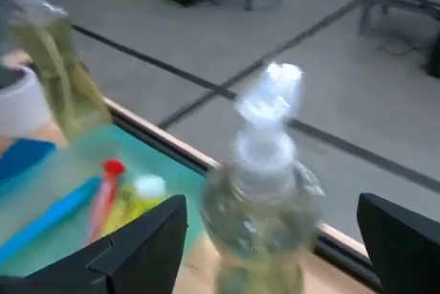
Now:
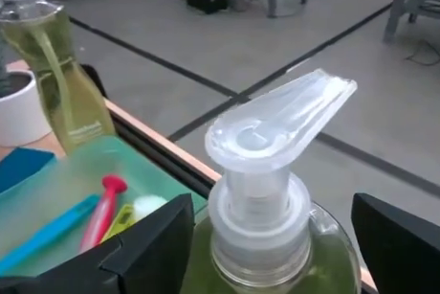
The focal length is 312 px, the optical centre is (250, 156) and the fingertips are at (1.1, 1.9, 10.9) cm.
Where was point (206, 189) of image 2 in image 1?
[201, 170]
